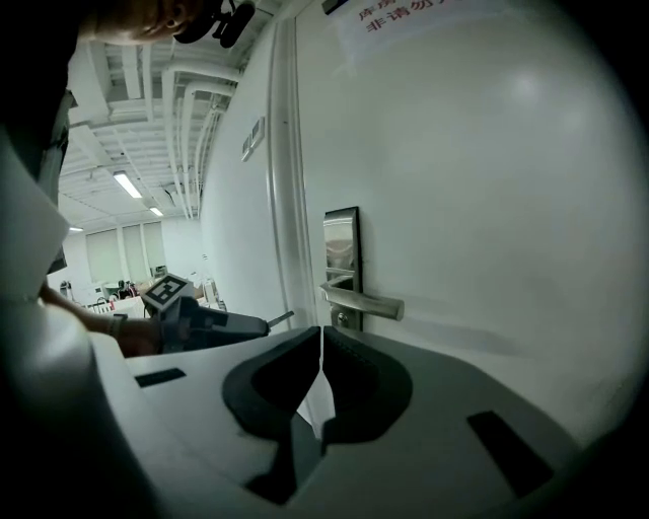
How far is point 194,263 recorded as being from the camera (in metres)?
4.071

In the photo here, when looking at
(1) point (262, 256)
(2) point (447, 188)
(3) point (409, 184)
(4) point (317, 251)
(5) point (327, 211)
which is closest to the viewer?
(2) point (447, 188)

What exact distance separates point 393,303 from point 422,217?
107mm

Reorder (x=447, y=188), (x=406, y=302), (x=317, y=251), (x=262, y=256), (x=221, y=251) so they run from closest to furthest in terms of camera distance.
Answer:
(x=447, y=188)
(x=406, y=302)
(x=317, y=251)
(x=262, y=256)
(x=221, y=251)

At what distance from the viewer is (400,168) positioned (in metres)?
0.170

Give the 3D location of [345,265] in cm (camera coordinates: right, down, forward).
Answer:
(3.4, 2.0, 25.0)

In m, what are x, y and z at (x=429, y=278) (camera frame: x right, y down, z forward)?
(0.130, 0.031, 0.167)

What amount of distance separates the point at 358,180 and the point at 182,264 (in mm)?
5874

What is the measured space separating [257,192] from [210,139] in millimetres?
1822

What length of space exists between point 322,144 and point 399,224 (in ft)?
0.678

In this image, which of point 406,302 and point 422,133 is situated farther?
point 406,302

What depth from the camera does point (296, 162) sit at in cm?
31.1

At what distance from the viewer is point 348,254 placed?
0.800 ft

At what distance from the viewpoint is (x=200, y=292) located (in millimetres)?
2495

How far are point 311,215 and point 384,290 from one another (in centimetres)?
19.8

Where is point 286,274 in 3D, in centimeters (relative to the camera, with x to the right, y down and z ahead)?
(-9.4, 5.3, 37.1)

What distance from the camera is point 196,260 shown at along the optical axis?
4.115 metres

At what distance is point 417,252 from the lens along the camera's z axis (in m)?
0.174

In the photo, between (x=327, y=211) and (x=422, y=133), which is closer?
(x=422, y=133)

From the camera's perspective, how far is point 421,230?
0.167m

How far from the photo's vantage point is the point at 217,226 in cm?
129.1

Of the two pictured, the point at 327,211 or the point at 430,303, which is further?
the point at 327,211

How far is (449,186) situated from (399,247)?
0.318 ft
